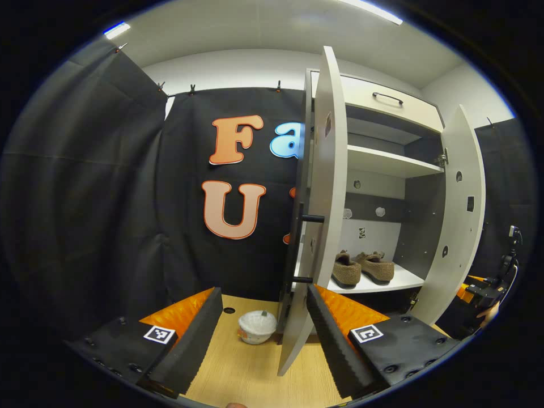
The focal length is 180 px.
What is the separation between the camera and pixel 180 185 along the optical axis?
931mm

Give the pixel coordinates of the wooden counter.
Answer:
(253,368)

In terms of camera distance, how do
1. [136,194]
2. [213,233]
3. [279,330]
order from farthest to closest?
[213,233], [136,194], [279,330]

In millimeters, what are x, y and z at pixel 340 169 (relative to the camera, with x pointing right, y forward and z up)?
(79, 195, 46)

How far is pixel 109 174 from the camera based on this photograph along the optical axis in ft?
1.733

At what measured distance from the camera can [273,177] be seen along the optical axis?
902 millimetres

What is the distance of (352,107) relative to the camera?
18.35 inches

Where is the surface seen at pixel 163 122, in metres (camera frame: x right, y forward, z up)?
(-0.674, 0.881, 0.590)

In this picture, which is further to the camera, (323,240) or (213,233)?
(213,233)

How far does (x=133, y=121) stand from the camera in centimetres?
63.2

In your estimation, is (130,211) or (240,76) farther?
(240,76)

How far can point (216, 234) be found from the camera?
93.8cm

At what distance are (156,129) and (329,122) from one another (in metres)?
1.029

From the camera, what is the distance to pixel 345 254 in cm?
58.2

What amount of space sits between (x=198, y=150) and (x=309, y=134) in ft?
2.369

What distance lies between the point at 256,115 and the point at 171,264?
110.6cm

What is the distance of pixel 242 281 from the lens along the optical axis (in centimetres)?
94.9

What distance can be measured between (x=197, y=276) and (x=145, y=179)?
706mm
